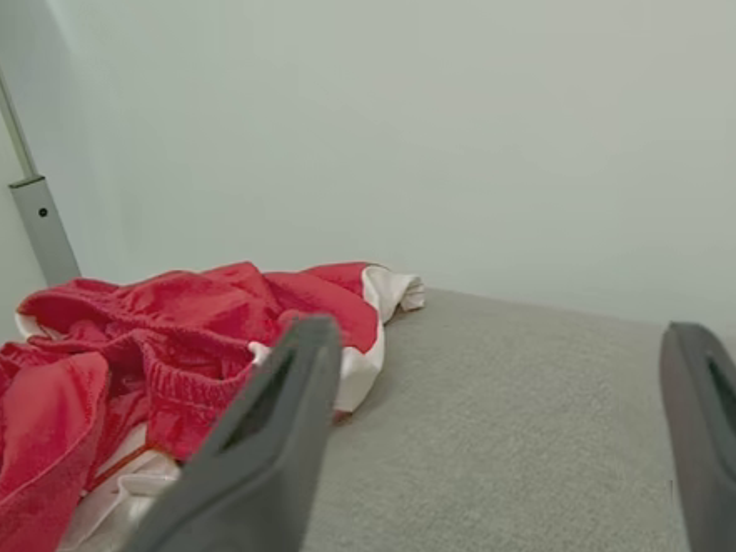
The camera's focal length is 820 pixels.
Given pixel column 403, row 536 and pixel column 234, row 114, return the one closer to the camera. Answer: pixel column 403, row 536
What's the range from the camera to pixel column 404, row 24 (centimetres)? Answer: 74.2 cm
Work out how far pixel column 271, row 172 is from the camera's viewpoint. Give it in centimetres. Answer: 97.5 cm
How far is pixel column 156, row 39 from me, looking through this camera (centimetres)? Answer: 103.7 cm
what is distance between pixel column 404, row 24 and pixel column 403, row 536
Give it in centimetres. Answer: 54.5 cm
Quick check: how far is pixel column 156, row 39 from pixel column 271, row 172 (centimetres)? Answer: 22.3 cm
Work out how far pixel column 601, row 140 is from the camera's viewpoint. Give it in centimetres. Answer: 63.8 cm
